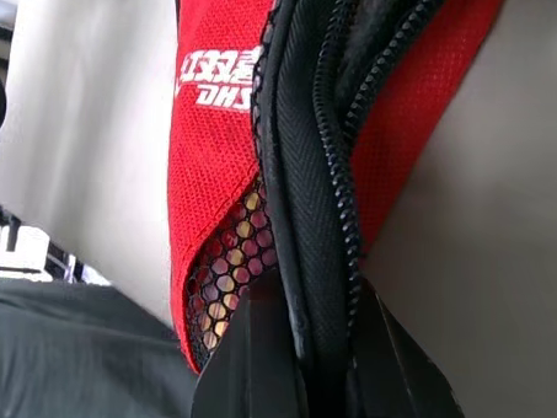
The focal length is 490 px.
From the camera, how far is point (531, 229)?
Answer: Estimated at 92 millimetres.
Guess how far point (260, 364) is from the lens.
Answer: Maybe 63 millimetres.
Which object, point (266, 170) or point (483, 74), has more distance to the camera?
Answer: Point (483, 74), I'd say.
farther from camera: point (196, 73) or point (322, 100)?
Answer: Point (196, 73) is more distant.
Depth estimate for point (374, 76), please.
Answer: 87 millimetres.
